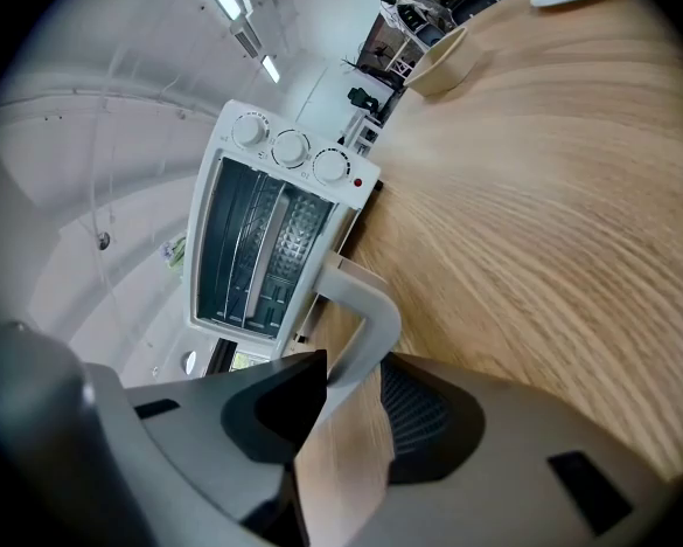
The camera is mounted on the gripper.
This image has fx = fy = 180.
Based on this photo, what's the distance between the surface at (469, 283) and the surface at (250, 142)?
Roughly 29.7 centimeters
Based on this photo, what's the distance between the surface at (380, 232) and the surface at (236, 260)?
Roughly 25.7 centimeters
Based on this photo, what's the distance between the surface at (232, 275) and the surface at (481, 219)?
Roughly 37.4 centimeters
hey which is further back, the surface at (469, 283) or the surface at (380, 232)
The surface at (380, 232)
